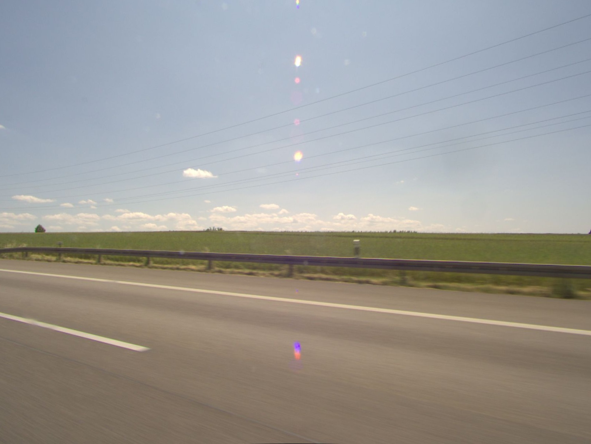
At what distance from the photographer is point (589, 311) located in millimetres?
7045

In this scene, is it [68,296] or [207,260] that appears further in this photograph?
[207,260]

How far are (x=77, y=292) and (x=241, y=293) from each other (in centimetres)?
423

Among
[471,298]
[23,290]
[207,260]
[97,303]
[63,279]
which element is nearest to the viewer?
[97,303]

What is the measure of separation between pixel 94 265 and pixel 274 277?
33.6ft

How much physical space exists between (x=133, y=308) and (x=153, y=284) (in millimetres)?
3725

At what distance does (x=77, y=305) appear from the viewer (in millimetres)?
7570

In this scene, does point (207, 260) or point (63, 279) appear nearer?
point (63, 279)

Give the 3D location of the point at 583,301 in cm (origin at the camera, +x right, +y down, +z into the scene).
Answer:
(661, 175, 834)

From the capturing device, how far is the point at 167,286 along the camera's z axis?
10.4 m

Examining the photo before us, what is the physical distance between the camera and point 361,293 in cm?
920

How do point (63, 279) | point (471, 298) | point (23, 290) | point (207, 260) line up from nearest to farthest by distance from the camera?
1. point (471, 298)
2. point (23, 290)
3. point (63, 279)
4. point (207, 260)

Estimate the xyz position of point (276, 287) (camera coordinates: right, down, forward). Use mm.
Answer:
(-532, 1781, 10252)

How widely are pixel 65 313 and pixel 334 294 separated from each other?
5789mm

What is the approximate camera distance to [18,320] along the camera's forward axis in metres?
6.15

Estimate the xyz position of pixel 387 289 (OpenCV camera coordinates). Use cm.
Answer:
(249, 177, 983)

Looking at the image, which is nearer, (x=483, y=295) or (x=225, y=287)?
(x=483, y=295)

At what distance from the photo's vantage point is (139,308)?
287 inches

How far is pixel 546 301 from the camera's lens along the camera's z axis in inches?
320

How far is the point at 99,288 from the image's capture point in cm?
995

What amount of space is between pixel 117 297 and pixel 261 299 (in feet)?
11.3

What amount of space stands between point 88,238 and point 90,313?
4105 cm

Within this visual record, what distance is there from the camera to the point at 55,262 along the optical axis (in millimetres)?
18859
